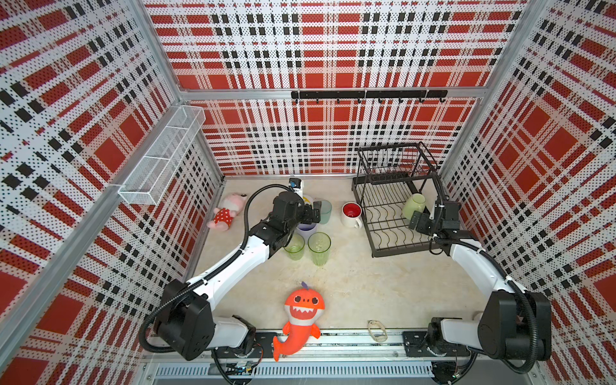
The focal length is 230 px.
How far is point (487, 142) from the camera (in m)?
0.945
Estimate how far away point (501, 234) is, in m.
0.871
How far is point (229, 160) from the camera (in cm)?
119.2
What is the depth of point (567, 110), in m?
0.635
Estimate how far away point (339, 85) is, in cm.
90.3
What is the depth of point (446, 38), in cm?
78.9
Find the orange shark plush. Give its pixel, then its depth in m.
(303, 307), 0.755 m
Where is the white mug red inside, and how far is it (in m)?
(352, 212), 1.066 m
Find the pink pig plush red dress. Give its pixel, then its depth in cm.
(224, 215), 100.3 cm
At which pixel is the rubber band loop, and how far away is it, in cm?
(380, 339), 74.4 cm
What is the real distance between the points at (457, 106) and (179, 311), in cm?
116.3
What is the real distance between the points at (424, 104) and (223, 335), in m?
1.056
